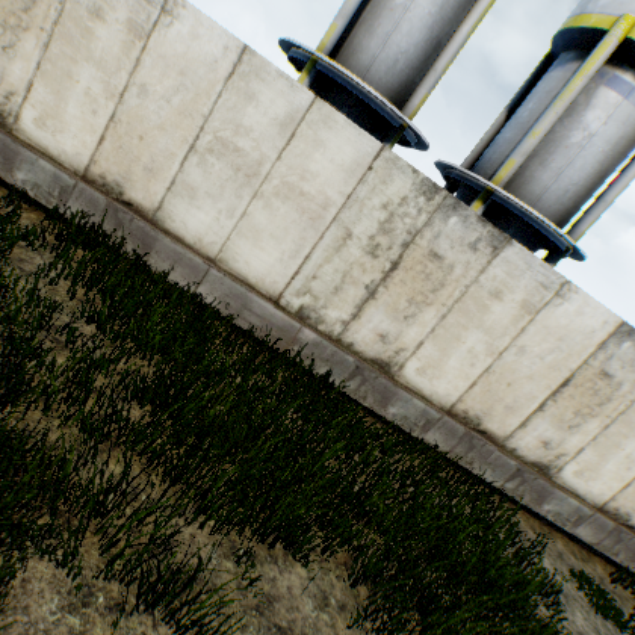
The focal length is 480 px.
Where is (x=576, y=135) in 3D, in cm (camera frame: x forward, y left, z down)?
(1354, -663, -474)

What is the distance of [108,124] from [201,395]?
15.4 feet

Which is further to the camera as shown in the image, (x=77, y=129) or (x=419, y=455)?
(x=419, y=455)

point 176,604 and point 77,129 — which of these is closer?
point 176,604

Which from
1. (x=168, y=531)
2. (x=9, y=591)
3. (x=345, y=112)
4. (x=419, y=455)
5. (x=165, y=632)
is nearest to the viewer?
(x=9, y=591)

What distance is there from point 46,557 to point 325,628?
2423mm

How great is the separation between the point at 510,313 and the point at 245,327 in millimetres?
4392

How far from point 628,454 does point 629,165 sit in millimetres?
8155

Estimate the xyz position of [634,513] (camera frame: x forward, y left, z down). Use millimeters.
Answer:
(9852, -5951, 3737)

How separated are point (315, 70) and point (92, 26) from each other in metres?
6.89

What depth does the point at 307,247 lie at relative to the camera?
7.83 metres

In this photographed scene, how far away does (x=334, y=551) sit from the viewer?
4810mm

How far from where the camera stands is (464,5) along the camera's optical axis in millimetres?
12645

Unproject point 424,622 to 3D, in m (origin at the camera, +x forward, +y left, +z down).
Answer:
(4.90, -1.03, 3.04)

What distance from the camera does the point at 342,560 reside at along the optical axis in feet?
16.5

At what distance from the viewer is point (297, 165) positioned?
7.41 meters

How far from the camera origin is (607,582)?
941 cm

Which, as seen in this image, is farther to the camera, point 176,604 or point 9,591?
point 176,604

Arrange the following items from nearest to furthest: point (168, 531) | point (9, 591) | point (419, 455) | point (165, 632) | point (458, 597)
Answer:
point (9, 591) → point (165, 632) → point (168, 531) → point (458, 597) → point (419, 455)

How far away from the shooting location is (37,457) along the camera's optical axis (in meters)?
3.16

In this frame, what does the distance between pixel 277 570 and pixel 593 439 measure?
7.23 m

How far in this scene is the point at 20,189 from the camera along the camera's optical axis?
724 centimetres

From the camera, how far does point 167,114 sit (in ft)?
23.2
